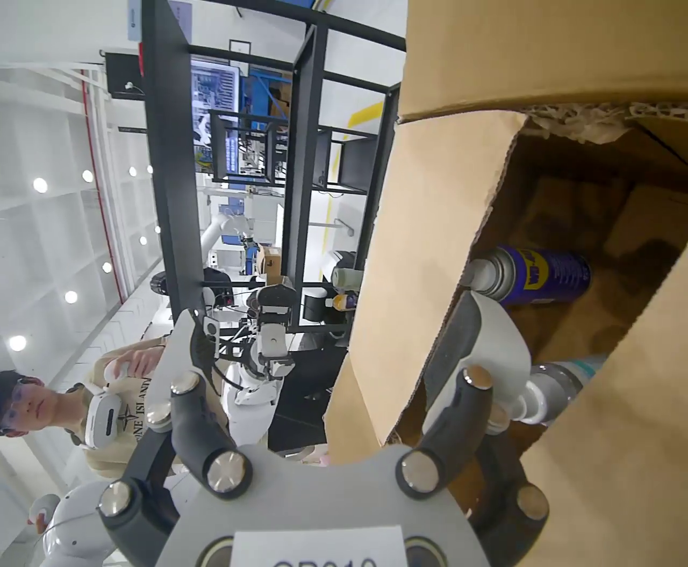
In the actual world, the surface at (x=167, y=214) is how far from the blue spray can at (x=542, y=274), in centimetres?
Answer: 67 centimetres.
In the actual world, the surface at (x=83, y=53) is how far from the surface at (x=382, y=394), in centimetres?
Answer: 431 centimetres.
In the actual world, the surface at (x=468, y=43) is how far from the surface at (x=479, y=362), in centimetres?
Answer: 15 centimetres.
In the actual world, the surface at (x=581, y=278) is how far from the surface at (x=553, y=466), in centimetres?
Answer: 17 centimetres.
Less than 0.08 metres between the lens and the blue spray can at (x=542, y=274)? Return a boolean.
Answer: False
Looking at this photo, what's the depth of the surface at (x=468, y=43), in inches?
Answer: 5 inches.
